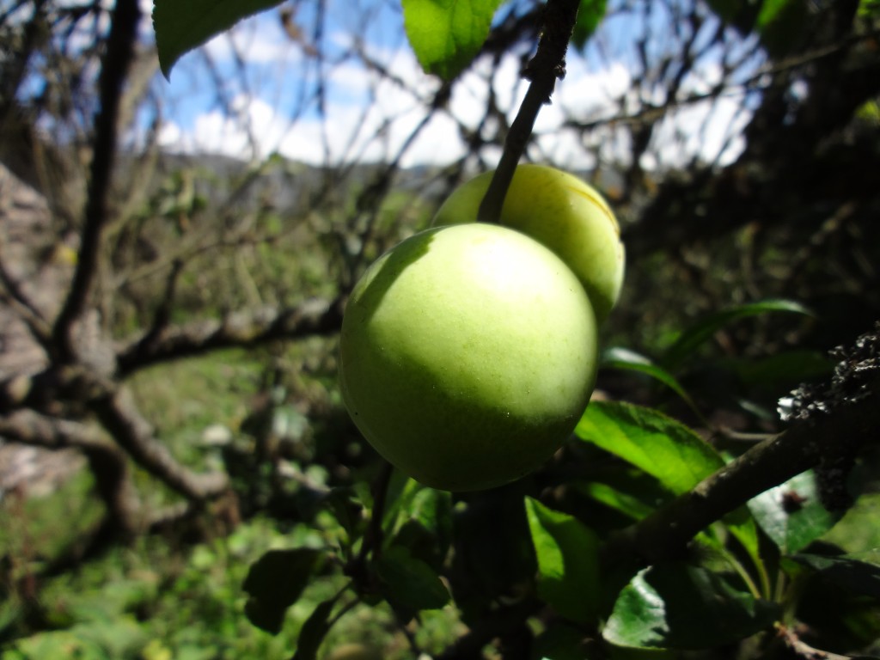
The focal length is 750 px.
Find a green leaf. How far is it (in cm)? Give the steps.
Position in the image: (685, 611)
Edges: (613, 611), (778, 609)
Size in pixels = √((778 − 613)² + (611 − 609)²) = 165 px
Actual size ≈ 3.5 cm
Distance from the camera = focal length × actual size ÷ size in pixels = 750 × 3.5 ÷ 165 = 15.9 cm
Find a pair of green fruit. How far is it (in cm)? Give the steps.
Position in the image: (482, 331)
Edges: (395, 466), (580, 180)
Size in pixels = √((580 − 395)² + (466 − 180)²) = 341 px
Actual size ≈ 6.6 cm
Distance from the camera = focal length × actual size ÷ size in pixels = 750 × 6.6 ÷ 341 = 14.5 cm
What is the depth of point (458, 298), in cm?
14.4
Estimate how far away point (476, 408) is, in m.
0.142
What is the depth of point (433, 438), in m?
0.143
